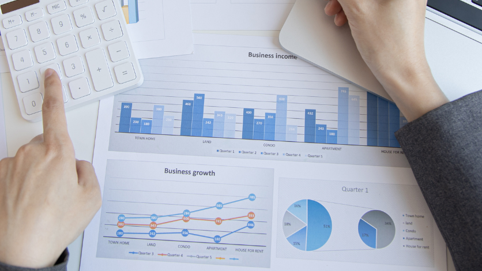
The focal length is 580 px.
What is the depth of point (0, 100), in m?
0.488
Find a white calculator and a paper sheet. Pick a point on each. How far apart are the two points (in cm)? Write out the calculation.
White calculator: at (59, 17), depth ≈ 48.4 cm
Paper sheet: at (259, 179), depth ≈ 47.0 cm
Gap in the image plane ≈ 21.2 cm
Depth gap = 48.4 - 47.0 = 1.4 cm
Distance = √(gap in the image plane² + depth gap²) = √(21.2² + 1.4²) = 21.2 cm
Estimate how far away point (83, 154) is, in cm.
47.9
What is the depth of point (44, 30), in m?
0.482
